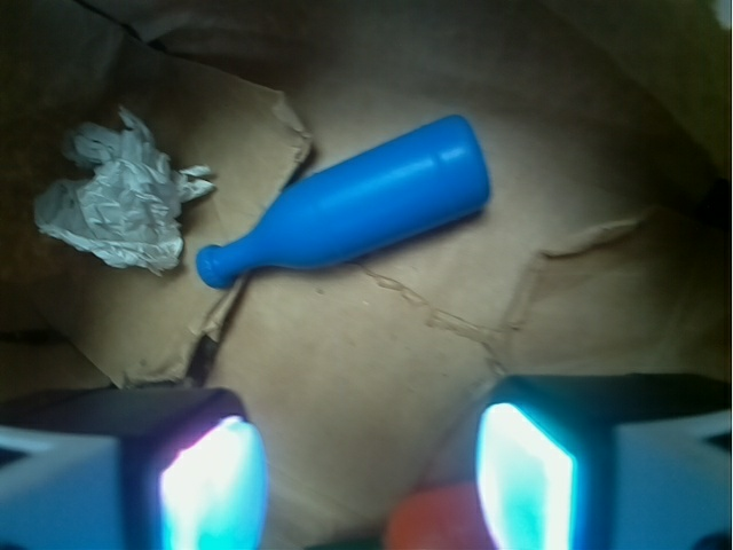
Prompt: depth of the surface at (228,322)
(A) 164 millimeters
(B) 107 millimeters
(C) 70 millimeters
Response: A

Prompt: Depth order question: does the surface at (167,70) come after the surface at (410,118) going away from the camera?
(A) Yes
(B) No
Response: A

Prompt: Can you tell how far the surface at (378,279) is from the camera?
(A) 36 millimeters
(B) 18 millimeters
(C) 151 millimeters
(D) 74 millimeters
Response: C

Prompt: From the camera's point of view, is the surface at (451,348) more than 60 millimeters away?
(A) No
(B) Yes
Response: B

